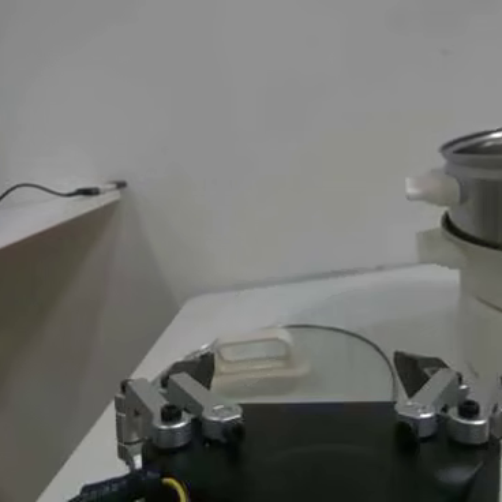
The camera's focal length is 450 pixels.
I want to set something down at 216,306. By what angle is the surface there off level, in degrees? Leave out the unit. 0
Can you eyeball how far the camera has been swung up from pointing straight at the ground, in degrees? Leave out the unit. 75
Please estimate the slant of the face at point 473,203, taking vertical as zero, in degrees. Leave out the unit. 2
